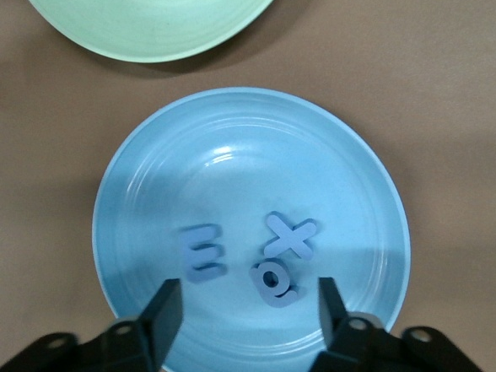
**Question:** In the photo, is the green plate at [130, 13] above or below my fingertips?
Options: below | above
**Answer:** above

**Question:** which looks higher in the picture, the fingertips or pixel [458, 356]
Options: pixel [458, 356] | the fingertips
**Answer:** the fingertips

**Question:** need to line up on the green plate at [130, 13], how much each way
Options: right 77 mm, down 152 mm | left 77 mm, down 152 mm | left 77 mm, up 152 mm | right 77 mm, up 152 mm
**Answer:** left 77 mm, up 152 mm

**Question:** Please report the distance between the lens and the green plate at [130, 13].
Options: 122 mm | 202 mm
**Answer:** 202 mm

